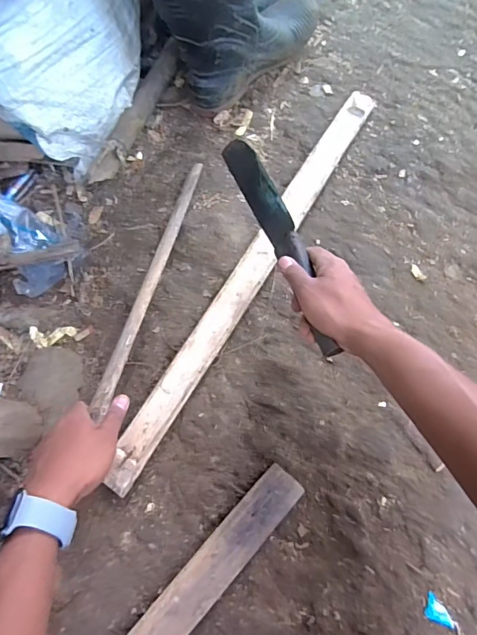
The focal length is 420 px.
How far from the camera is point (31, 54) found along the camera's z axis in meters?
0.602

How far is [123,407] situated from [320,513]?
0.259 meters

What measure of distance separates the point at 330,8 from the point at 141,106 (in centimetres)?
43.5

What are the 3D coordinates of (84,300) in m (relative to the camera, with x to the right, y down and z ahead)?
(-0.238, -0.025, 0.651)

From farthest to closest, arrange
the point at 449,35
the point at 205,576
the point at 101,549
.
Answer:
the point at 449,35, the point at 101,549, the point at 205,576

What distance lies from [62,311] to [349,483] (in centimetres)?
47.6

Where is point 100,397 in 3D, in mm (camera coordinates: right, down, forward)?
(-155, 91, 476)

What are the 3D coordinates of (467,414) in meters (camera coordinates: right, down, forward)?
(0.178, 0.075, 0.329)

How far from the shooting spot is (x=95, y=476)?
40.1cm

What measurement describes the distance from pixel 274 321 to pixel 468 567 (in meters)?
0.355

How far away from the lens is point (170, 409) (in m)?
0.539

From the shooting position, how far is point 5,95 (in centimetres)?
63.2

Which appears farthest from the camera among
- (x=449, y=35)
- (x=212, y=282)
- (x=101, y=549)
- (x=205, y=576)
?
(x=449, y=35)

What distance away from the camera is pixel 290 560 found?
47.5 centimetres

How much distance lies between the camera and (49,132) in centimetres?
67.9

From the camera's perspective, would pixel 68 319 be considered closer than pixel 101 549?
No

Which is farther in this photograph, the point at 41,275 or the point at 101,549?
the point at 41,275

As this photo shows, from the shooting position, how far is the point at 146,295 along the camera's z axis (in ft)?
1.797

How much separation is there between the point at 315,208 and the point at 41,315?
44.8 centimetres

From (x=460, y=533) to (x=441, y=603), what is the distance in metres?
0.073

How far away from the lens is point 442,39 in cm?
76.8

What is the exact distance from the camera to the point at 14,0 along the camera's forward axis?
559 mm

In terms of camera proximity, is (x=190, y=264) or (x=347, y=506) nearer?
(x=347, y=506)
